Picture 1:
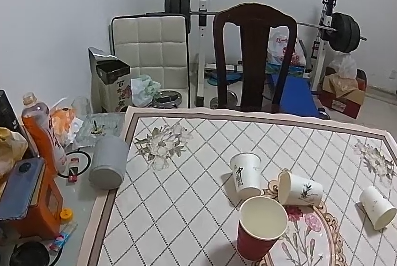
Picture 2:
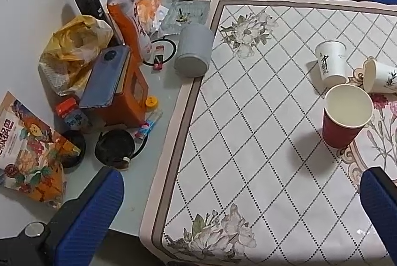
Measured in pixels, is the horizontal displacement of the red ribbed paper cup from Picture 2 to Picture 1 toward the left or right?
left
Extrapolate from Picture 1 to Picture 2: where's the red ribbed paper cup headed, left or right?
right
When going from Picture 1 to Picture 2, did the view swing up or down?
down
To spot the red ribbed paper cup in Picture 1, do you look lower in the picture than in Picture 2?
yes
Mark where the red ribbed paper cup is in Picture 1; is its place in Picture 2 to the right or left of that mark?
right
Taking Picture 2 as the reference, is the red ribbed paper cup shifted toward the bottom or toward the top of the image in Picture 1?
toward the bottom
